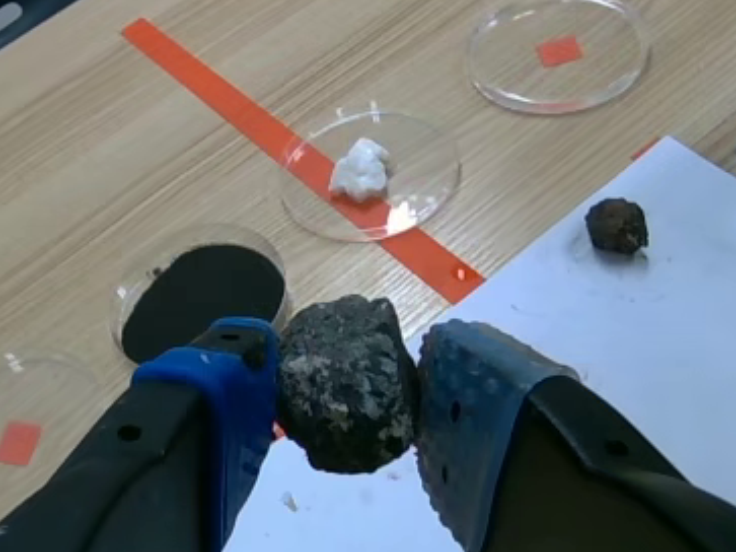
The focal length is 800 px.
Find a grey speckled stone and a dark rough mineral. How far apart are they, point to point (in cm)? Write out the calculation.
Grey speckled stone: pixel (347, 376), depth ≈ 12.9 cm
Dark rough mineral: pixel (613, 222), depth ≈ 33.1 cm
Offset in the image plane ≈ 14.5 cm
Depth offset = 33.1 − 12.9 = 20.2 cm
Total distance = √(offset in the image plane² + depth offset²) = √(14.5² + 20.2²) = 24.9 cm
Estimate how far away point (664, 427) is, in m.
0.296
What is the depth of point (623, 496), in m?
0.086
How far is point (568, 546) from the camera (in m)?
0.098
